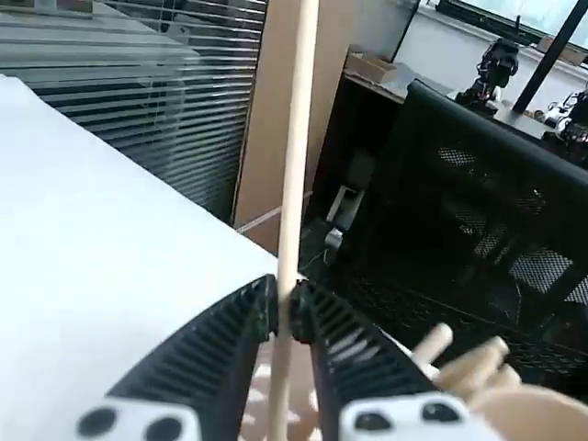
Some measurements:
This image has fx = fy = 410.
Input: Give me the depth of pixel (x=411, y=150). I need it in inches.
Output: About 19.1in
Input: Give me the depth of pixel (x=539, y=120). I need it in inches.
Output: About 52.0in
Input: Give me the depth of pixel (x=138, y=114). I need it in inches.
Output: About 33.5in
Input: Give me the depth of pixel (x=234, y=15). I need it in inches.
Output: About 37.0in
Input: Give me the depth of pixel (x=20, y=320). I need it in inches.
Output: About 11.2in
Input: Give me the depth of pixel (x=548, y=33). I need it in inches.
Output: About 76.3in
